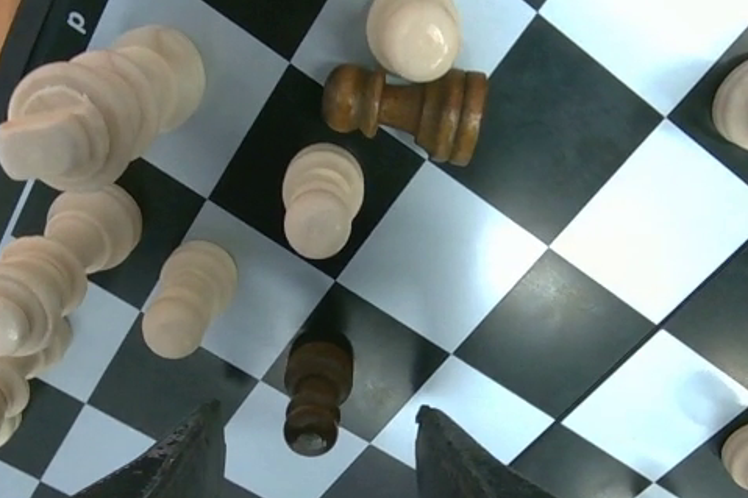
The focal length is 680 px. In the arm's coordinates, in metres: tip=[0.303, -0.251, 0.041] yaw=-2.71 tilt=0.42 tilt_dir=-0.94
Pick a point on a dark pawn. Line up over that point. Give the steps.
Dark pawn: pixel (319, 395)
Where the gripper would land: (319, 419)
Offset right in the picture ≈ 0.001 m
Offset up in the picture ≈ 0.011 m
Picture right, in the arm's axes = (cos(yaw), sin(yaw)) = (cos(-2.71), sin(-2.71)) = (-0.908, -0.418)
Picture up, in the arm's axes = (-sin(yaw), cos(yaw)) = (0.418, -0.908)
Move = offset right × picture right + offset up × picture up = 0.001 × (-0.908, -0.418) + 0.011 × (0.418, -0.908) = (0.004, -0.010) m
Target = tip + move = (0.303, -0.251) + (0.004, -0.010) = (0.307, -0.261) m
Length of the move = √(0.004² + (-0.010)²) = 0.011 m
Lined up before moving (within 0.02 m)? 0.011 < 0.02, so yes
